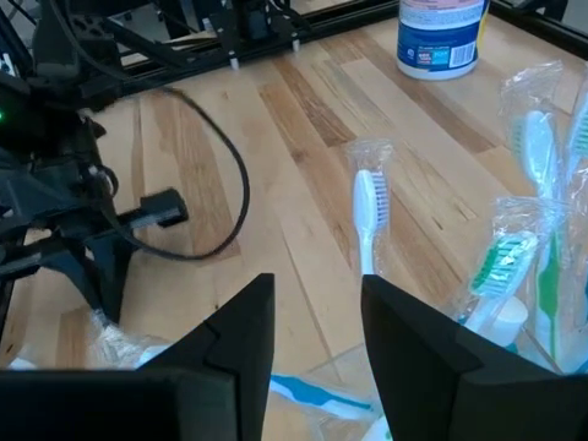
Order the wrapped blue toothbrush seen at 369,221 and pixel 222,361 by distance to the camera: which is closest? pixel 222,361
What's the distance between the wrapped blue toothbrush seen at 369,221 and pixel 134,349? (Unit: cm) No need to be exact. 24cm
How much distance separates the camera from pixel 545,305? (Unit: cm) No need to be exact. 21cm
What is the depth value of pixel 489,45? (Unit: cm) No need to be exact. 59cm
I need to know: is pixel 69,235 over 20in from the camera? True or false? false
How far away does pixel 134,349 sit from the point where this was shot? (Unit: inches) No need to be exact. 13in
